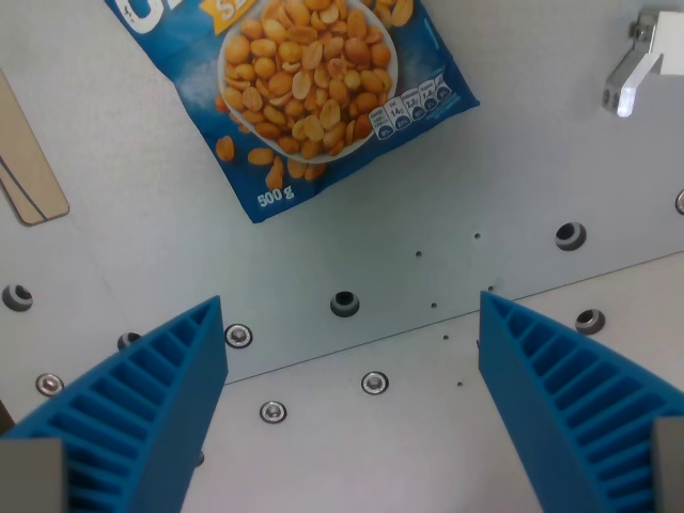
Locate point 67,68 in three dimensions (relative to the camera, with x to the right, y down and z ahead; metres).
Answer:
(-0.143, -0.100, 0.336)

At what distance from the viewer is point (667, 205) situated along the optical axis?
14.88 inches

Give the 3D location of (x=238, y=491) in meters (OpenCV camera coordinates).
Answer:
(-0.074, 0.159, 0.454)

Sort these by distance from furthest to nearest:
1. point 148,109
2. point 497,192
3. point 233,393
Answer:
1. point 233,393
2. point 497,192
3. point 148,109

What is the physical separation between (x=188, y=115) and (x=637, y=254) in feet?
0.892

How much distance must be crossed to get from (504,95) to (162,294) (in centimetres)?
22.9

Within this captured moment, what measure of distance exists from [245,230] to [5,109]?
140 millimetres

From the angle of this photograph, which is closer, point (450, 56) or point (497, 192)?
point (450, 56)

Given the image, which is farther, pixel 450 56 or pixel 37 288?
pixel 37 288

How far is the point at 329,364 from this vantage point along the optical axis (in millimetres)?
414

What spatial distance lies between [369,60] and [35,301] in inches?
9.67

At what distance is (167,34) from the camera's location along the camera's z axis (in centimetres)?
31.7

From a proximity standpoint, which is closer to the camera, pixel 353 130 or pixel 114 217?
pixel 353 130

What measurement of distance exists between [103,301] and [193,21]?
178 mm

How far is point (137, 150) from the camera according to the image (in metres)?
0.355

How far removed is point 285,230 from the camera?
377 millimetres

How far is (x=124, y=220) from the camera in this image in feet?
1.223

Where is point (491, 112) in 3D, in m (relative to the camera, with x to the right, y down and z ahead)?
(0.079, -0.082, 0.351)

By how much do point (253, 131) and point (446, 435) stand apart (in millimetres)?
241

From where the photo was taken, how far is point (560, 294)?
39.9 centimetres

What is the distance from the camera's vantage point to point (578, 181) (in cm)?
37.0

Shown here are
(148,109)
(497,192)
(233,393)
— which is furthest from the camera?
(233,393)

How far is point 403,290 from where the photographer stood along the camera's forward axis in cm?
39.6
